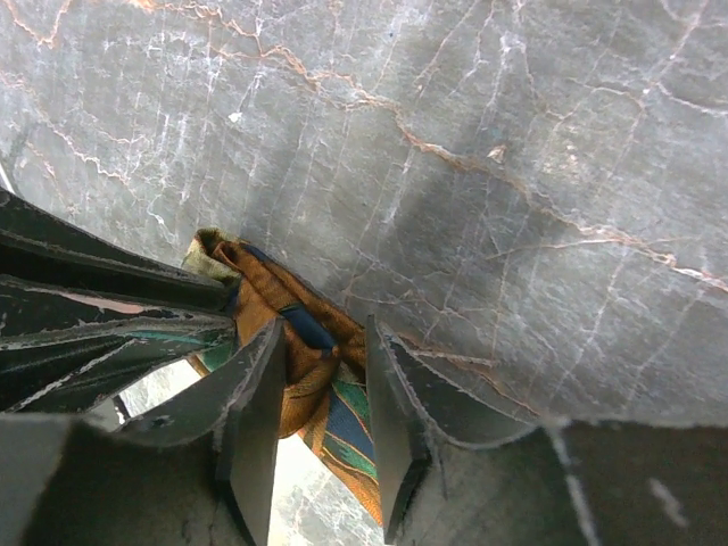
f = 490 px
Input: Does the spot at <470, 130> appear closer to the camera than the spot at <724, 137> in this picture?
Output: No.
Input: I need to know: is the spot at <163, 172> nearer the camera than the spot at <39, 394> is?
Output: No.
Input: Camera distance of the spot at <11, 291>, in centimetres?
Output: About 10.6 centimetres.
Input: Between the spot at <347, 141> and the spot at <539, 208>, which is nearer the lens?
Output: The spot at <539, 208>.
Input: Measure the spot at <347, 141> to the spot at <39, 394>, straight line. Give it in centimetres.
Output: About 11.7 centimetres.
